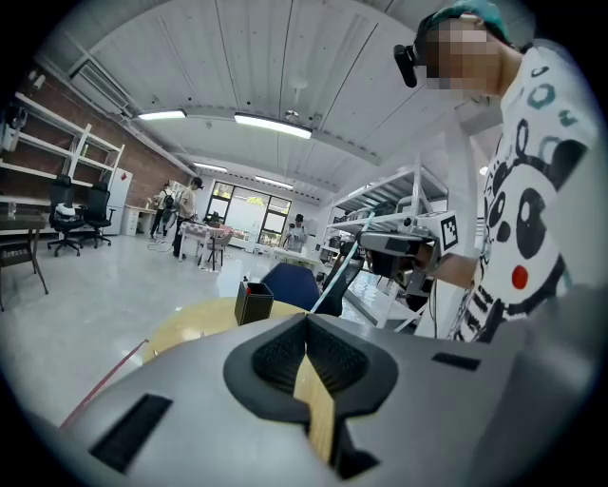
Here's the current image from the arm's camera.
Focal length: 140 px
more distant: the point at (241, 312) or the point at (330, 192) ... the point at (330, 192)
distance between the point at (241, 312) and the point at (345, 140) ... 9.8 ft
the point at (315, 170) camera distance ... 12.4 ft
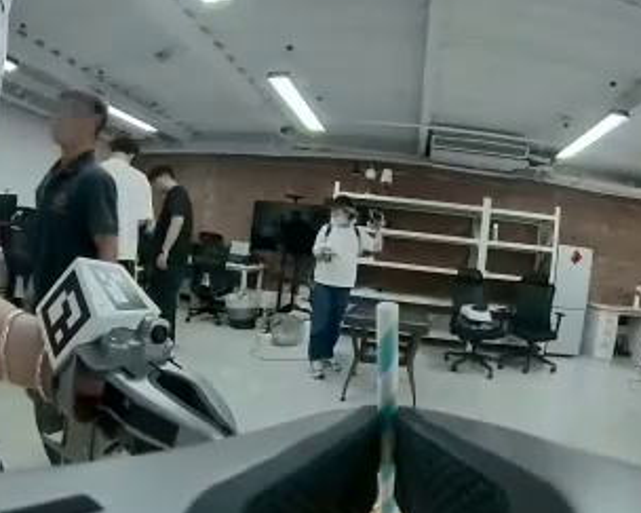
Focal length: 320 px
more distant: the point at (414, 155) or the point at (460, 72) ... the point at (414, 155)
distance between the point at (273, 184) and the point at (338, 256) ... 9.1 ft
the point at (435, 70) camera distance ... 7.9 ft
